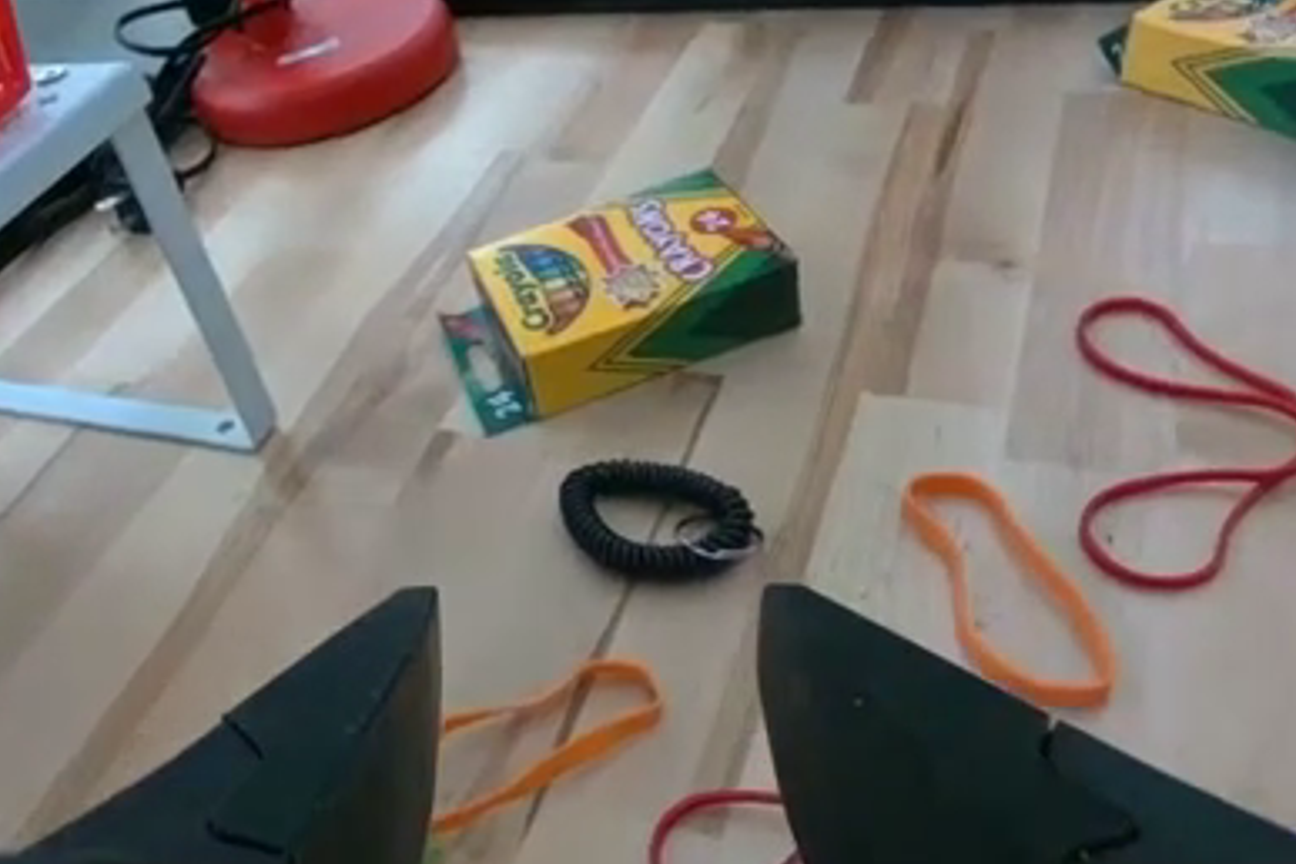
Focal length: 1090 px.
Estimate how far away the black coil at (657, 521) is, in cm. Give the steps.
Real size ≈ 5.6 cm
Opposite edges: (562, 511), (758, 533)
Size in pixels = √((758 − 562)² + (533 − 511)²) = 197 px
Depth = focal length × real size / size in pixels = 1090 × 5.6 / 197 = 31.0 cm
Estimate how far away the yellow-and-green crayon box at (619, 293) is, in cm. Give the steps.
Real size ≈ 12.0 cm
Opposite edges: (455, 353), (776, 237)
Size in pixels = √((776 − 455)² + (353 − 237)²) = 341 px
Depth = focal length × real size / size in pixels = 1090 × 12.0 / 341 = 38.4 cm
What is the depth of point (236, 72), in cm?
56.8
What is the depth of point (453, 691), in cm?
29.0
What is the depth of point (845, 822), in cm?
8.6
